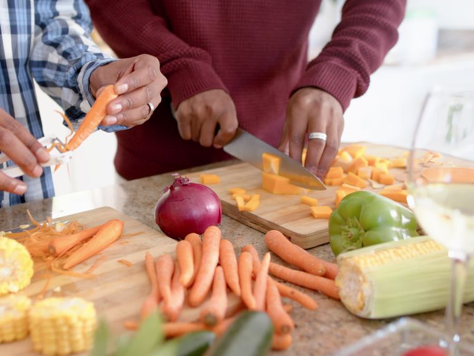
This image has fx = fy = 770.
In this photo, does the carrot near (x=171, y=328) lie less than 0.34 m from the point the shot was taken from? no
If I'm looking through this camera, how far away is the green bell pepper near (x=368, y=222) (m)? Roughly 0.846 m.
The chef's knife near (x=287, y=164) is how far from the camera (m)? That's 1.081 m.
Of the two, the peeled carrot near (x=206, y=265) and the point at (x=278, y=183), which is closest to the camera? The closer one is the peeled carrot near (x=206, y=265).
